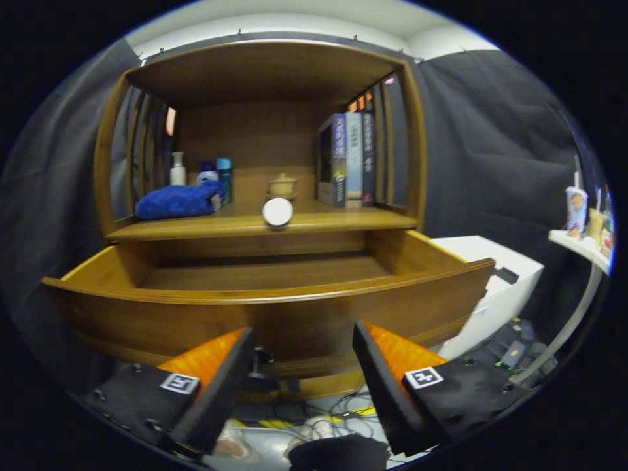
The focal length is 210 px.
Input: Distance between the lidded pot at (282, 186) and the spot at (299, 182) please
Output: About 12.9 cm.
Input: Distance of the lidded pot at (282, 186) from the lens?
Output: I'd say 59.8 cm.
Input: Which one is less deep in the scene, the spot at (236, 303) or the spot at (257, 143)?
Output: Closer: the spot at (236, 303)
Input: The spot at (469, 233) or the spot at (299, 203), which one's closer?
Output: The spot at (299, 203) is nearer.
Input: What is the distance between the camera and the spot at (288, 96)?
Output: 57.9 cm, roughly.
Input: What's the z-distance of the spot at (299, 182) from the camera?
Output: Its depth is about 71.1 cm.
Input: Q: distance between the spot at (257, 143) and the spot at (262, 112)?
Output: About 13.9 cm apart.
